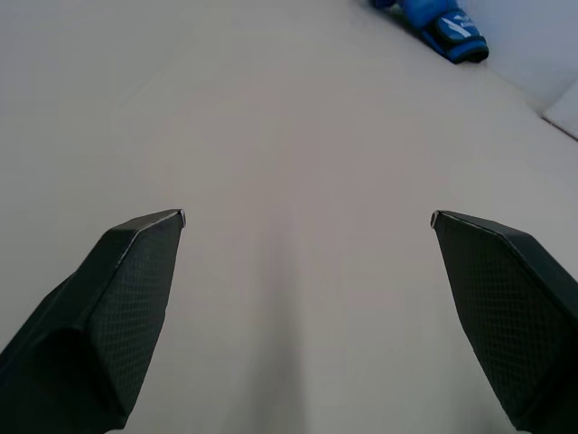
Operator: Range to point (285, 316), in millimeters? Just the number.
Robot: 151
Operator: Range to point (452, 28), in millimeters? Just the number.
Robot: 600
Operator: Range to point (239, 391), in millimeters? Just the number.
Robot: 121
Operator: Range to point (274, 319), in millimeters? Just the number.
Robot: 149
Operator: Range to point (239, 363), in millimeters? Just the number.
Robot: 129
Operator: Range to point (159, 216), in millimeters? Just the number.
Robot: 89
